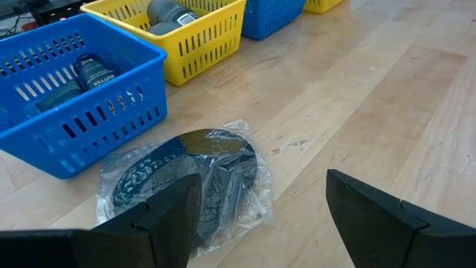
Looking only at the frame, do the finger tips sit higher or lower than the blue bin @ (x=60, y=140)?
lower

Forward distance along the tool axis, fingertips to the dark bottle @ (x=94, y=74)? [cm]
13

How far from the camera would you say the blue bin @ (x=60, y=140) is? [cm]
15

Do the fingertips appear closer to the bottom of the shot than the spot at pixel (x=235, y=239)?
no

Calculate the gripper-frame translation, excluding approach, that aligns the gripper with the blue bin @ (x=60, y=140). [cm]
left 12 and up 0

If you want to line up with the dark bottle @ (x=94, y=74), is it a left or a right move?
left

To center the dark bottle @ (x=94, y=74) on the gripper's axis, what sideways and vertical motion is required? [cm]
left 14 and up 4

